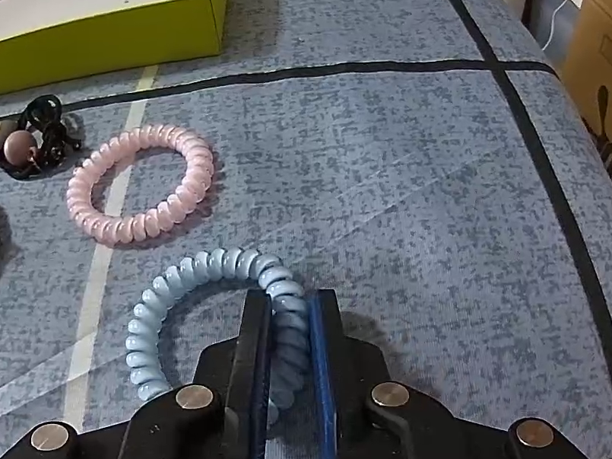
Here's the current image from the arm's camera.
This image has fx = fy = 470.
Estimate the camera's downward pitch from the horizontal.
56 deg.
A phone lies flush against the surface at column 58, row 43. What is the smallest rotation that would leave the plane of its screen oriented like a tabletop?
90 deg.
